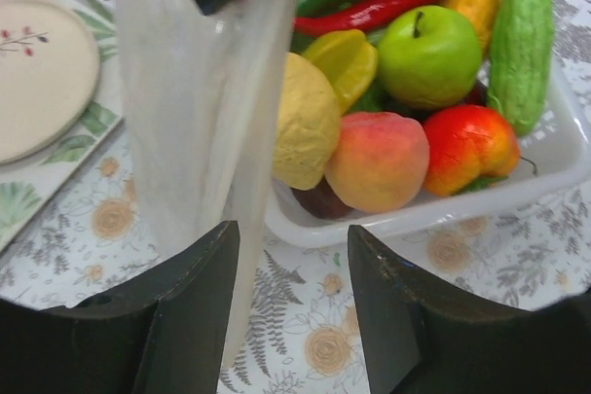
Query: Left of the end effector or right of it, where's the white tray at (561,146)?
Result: Right
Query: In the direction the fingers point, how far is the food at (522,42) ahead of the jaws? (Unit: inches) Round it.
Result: 7 inches
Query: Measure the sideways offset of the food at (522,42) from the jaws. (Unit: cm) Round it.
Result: Right: 17 centimeters
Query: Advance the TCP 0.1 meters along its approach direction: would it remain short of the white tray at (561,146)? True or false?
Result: True
